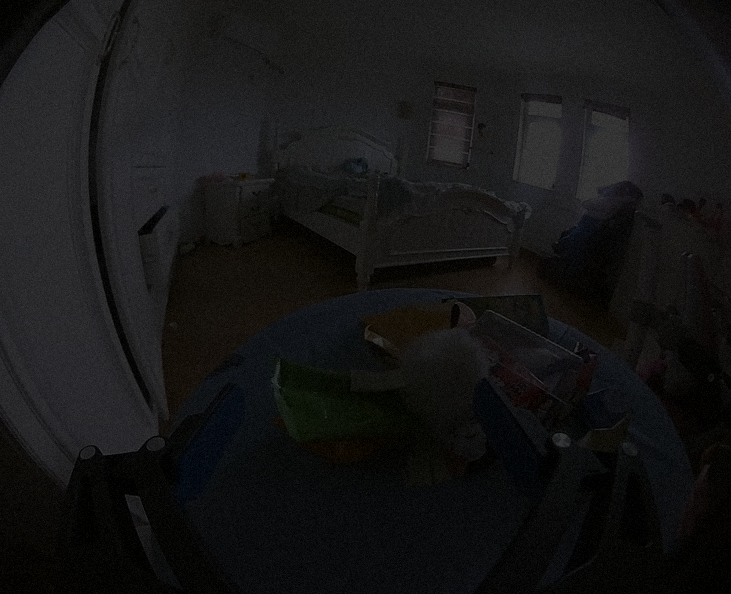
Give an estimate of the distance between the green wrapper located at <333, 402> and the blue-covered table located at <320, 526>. 0.08 m
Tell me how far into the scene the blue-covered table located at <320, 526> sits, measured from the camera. 0.12 m
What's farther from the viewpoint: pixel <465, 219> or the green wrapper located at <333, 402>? Pixel <465, 219>
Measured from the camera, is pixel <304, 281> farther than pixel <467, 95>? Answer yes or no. No
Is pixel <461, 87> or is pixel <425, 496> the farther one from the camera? Pixel <461, 87>
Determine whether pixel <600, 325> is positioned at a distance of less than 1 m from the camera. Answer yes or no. No
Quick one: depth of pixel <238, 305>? 1.42 m
